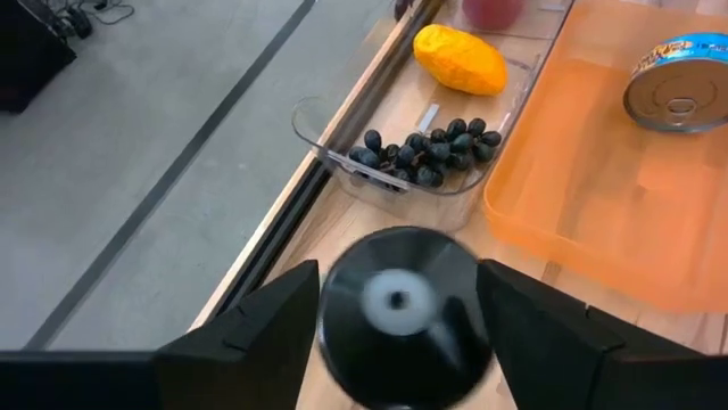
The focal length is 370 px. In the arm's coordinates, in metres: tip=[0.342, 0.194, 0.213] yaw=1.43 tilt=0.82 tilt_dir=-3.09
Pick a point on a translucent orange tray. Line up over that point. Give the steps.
Translucent orange tray: at (605, 194)
Where the gripper would land: (434, 348)
Error right in the image ≈ 0.167 m
Error up in the image ≈ 0.131 m
Image right, in the arm's axes = (cos(yaw), sin(yaw)) = (cos(1.43), sin(1.43)) = (0.140, 0.990)
Image up, in the arm's axes = (-sin(yaw), cos(yaw)) = (-0.990, 0.140)
Move = error right · image right + error up · image up = 0.167 · (0.140, 0.990) + 0.131 · (-0.990, 0.140) = (-0.106, 0.184) m
Target = tip + move = (0.342, 0.194) + (-0.106, 0.184) = (0.236, 0.378) m
Length of the move = √((-0.106)² + 0.184²) = 0.212 m
Lined up before moving (within 0.02 m)? 0.212 ≥ 0.02, so no
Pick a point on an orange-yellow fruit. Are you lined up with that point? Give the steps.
Orange-yellow fruit: at (463, 62)
Where the gripper would land: (434, 348)
Error right in the image ≈ 0.053 m
Error up in the image ≈ 0.270 m
Image right, in the arm's axes = (cos(yaw), sin(yaw)) = (cos(1.43), sin(1.43)) = (0.140, 0.990)
Image up, in the arm's axes = (-sin(yaw), cos(yaw)) = (-0.990, 0.140)
Move = error right · image right + error up · image up = 0.053 · (0.140, 0.990) + 0.270 · (-0.990, 0.140) = (-0.260, 0.090) m
Target = tip + move = (0.342, 0.194) + (-0.260, 0.090) = (0.082, 0.284) m
Length of the move = √((-0.260)² + 0.090²) = 0.275 m
Lined up (within 0.02 m)? 0.275 ≥ 0.02, so no
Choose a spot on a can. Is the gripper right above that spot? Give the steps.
Can: at (676, 95)
Where the gripper would land: (434, 348)
Error right in the image ≈ 0.225 m
Error up in the image ≈ 0.199 m
Image right, in the arm's axes = (cos(yaw), sin(yaw)) = (cos(1.43), sin(1.43)) = (0.140, 0.990)
Image up, in the arm's axes = (-sin(yaw), cos(yaw)) = (-0.990, 0.140)
Move = error right · image right + error up · image up = 0.225 · (0.140, 0.990) + 0.199 · (-0.990, 0.140) = (-0.166, 0.251) m
Target = tip + move = (0.342, 0.194) + (-0.166, 0.251) = (0.176, 0.445) m
Length of the move = √((-0.166)² + 0.251²) = 0.301 m
Lined up (within 0.02 m)? 0.301 ≥ 0.02, so no
